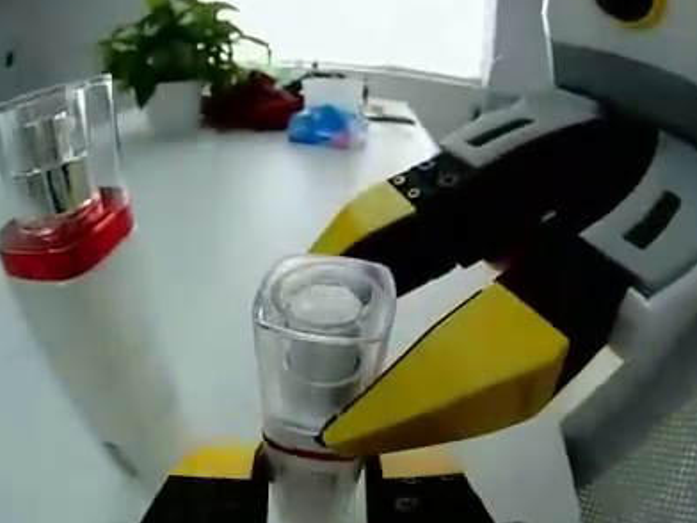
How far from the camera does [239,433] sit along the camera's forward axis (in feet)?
0.564

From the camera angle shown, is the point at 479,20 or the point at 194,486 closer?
the point at 194,486

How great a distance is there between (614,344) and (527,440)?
0.148 metres

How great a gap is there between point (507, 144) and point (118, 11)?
2648 millimetres

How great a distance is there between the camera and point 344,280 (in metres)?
0.077

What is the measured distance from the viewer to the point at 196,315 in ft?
0.813

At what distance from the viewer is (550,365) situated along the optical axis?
58 mm

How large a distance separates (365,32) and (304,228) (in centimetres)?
192.1

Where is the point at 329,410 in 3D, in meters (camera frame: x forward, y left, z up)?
(0.072, 0.003, -0.030)

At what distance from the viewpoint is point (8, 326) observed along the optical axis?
20.1cm

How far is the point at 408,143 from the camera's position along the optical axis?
2.628 ft

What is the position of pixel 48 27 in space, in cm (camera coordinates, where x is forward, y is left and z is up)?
(160.8, 200.4, 170.8)

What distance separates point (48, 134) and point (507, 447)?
0.237 metres

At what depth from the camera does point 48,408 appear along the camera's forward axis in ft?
0.509

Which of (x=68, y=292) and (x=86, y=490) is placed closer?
(x=68, y=292)

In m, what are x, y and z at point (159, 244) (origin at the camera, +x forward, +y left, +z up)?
(0.329, 0.180, 0.018)

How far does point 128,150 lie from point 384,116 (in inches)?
28.25

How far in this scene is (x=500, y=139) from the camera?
104mm

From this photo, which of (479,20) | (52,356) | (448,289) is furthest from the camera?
(479,20)

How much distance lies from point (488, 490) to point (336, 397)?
0.139 meters

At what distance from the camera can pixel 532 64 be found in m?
1.737

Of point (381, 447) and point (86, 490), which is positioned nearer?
point (381, 447)

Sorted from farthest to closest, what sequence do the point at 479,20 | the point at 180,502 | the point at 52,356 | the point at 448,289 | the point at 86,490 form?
the point at 479,20 → the point at 448,289 → the point at 86,490 → the point at 52,356 → the point at 180,502
